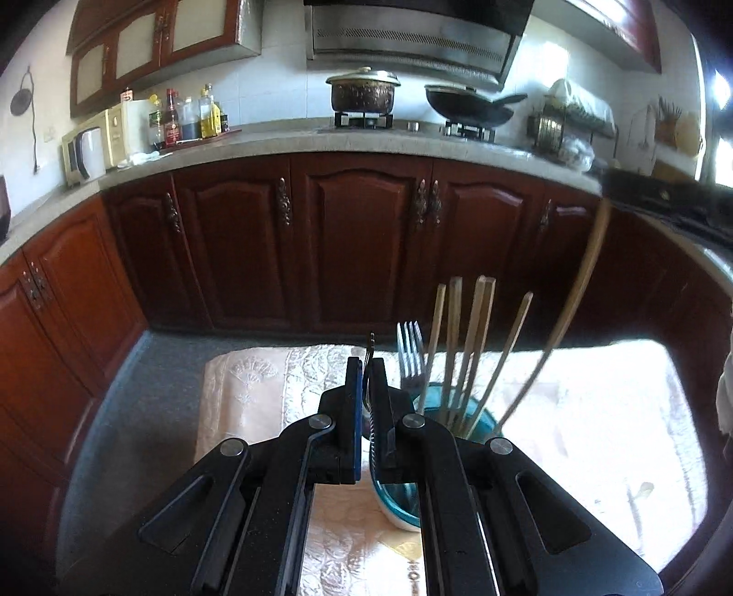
Query: Which lies at the greater depth: pixel <319, 275> or the grey counter @ <274, 142>?
Result: pixel <319, 275>
Query: Please tell me the depth of the wok @ <472, 107> as seen from the camera. Answer in inches.
Result: 28.5 in
Query: How much further from the camera does the pot @ <361, 92> appear to be than the teal cup @ <458, 412> (inches)?
Result: 19.1 in
Query: Which is farther away in this picture, the fork @ <409, 348> or the pale embroidered cloth @ <257, 394>?
Result: the pale embroidered cloth
